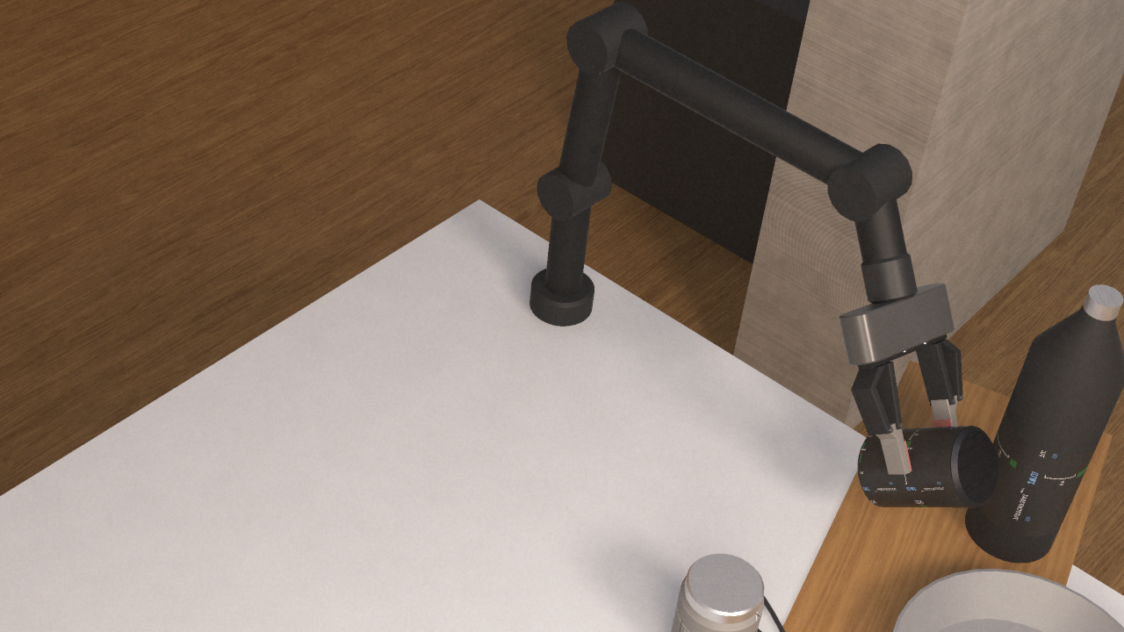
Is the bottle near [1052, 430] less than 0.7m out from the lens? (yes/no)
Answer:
no
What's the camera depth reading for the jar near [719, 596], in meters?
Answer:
1.37m
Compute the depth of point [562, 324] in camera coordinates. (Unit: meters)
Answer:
1.75m
